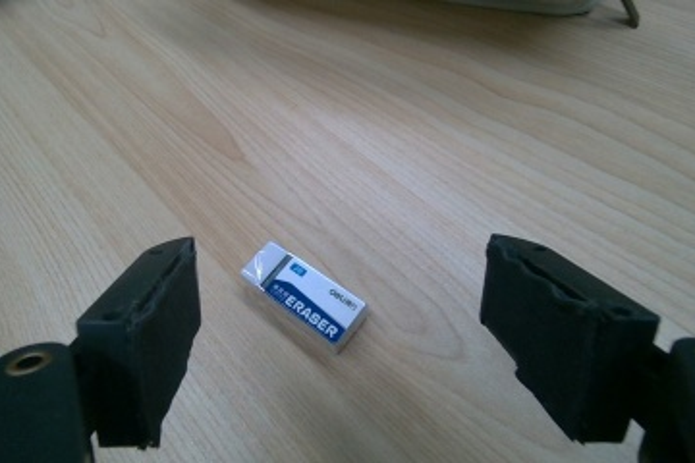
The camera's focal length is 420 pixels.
Estimate the eraser's real width, not how big it looks in the image. Answer in a sentence.
I'd put it at 1.7 cm.
Length of the eraser? Answer in a sentence.
It's 4.2 cm long.
Can you tell how far the eraser is from the camera? Tell me briefly.
Looks like 13.6 cm.
